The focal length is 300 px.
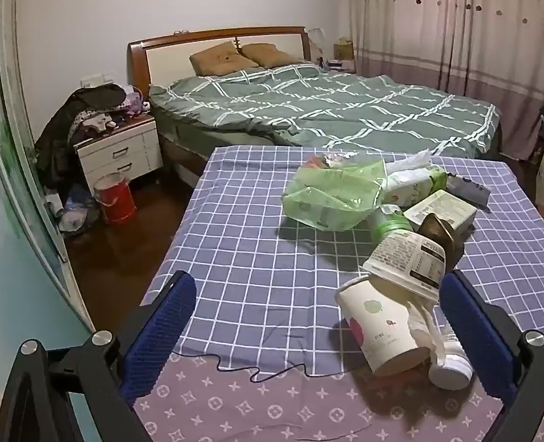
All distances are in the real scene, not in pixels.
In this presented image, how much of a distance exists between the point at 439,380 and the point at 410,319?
0.224 feet

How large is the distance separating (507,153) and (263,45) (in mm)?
2664

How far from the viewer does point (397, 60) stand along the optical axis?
2740mm

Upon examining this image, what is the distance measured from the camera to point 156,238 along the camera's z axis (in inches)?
64.18

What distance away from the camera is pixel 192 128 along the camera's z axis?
1572mm

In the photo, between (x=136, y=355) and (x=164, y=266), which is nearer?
(x=136, y=355)

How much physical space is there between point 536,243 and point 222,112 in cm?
147.0

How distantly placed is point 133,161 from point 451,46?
10.155ft

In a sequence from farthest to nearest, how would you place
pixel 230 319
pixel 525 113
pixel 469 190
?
pixel 525 113 > pixel 469 190 > pixel 230 319

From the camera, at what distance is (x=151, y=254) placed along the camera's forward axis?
1526 mm

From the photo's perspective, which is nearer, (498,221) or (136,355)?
(136,355)

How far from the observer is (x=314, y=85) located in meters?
2.020

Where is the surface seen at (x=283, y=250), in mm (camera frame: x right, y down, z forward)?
(15, 38, 392)

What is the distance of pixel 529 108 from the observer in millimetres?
1893

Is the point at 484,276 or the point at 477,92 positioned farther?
the point at 477,92

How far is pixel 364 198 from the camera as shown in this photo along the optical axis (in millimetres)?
372

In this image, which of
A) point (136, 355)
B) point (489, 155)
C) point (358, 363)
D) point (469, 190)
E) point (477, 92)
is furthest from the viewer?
point (477, 92)

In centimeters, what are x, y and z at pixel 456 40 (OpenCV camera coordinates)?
(181.7, -180.1, 216.5)

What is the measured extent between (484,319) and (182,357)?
273mm

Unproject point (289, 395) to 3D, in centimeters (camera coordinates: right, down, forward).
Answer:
(1.1, 15.6, 23.3)

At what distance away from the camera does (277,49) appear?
2489 millimetres

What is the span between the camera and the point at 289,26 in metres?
2.620

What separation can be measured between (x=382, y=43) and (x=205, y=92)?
7.294 feet
